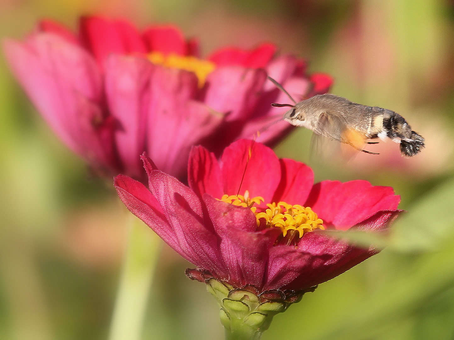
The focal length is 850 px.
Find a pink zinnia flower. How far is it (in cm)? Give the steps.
Location: (255, 219)
Edges: (121, 198), (385, 228)
Size in the image = √((385 - 121)² + (228 - 198)²) = 266 px
Real size ≈ 5.3 cm
Depth = focal length · real size / size in the image = 850 · 5.3 / 266 = 16.9 cm
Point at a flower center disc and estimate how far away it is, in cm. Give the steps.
Location: (279, 215)
Edges: (222, 196), (324, 228)
Size in the image = √((324 - 222)² + (228 - 196)²) = 107 px
Real size ≈ 2.3 cm
Depth = focal length · real size / size in the image = 850 · 2.3 / 107 = 18.3 cm
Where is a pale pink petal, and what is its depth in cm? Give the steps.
Location: (129, 106)
Edges: (126, 56), (132, 176)
Size in the image = √((132 - 126)² + (176 - 56)²) = 120 px
Real size ≈ 2.8 cm
Depth = focal length · real size / size in the image = 850 · 2.8 / 120 = 19.8 cm
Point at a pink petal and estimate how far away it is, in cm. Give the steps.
Location: (64, 92)
Edges: (29, 36), (112, 166)
Size in the image = √((112 - 29)² + (166 - 36)²) = 154 px
Real size ≈ 3.6 cm
Depth = focal length · real size / size in the image = 850 · 3.6 / 154 = 19.9 cm
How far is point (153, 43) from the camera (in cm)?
24.5
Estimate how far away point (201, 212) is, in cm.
16.6
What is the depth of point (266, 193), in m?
0.189
